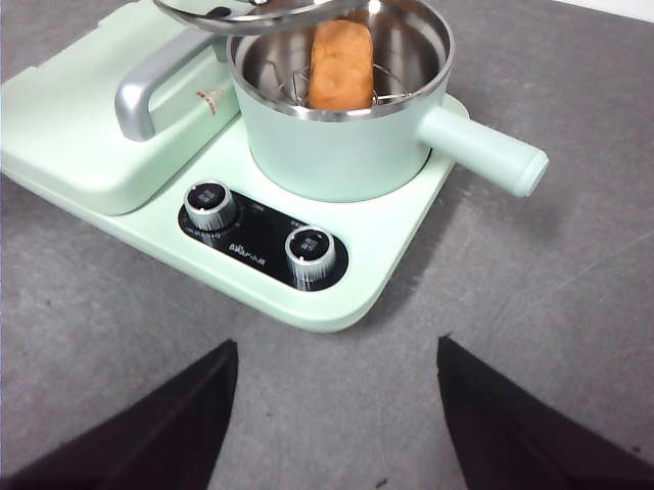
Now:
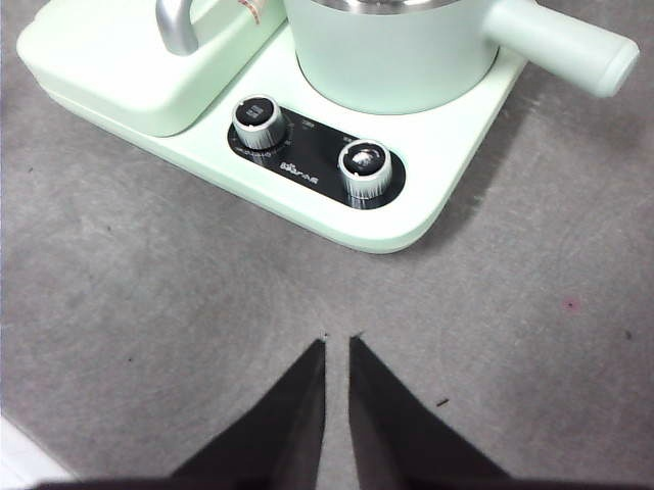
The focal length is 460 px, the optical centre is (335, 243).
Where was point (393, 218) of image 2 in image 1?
[337, 300]
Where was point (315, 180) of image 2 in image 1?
[262, 261]
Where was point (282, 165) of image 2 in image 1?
[231, 246]
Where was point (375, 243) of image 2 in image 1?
[318, 324]
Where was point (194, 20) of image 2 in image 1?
[152, 109]
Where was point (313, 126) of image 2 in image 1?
[262, 209]
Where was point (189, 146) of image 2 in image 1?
[138, 225]
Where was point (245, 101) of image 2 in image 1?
[198, 186]
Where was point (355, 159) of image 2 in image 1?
[300, 245]
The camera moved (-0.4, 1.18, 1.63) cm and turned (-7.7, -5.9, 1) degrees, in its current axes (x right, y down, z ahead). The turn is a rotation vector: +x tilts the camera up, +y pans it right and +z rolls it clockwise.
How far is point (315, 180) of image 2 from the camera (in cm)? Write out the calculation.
Same point in image 1: (262, 261)
Lens distortion: small
With the camera's turn undone = (262, 261) rotated by (7.7, 5.9, -1) degrees = (310, 200)
Disparity in y = 200 − 180 = 20 px
Pixels from centre = 200 − 243 = -43 px
Depth = (focal length × move down − pixels from centre × move ahead) ÷ disparity = (460 × 1.18 − (-43) × 1.63) ÷ 20 = (542.8 − (-70.09)) ÷ 20 = 612.89 ÷ 20 = 30.6 cm
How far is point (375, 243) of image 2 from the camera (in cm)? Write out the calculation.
Same point in image 1: (318, 324)
Lens distortion: small
With the camera's turn undone = (318, 324) rotated by (7.7, 5.9, -1) degrees = (366, 261)
Disparity in y = 261 − 243 = 18 px
Pixels from centre = 261 − 243 = 18 px
Depth = (focal length × move down − pixels from centre × move ahead) ÷ disparity = (460 × 1.18 − 18 × 1.63) ÷ 18 = (542.8 − 29.34) ÷ 18 = 513.46 ÷ 18 = 28.5 cm
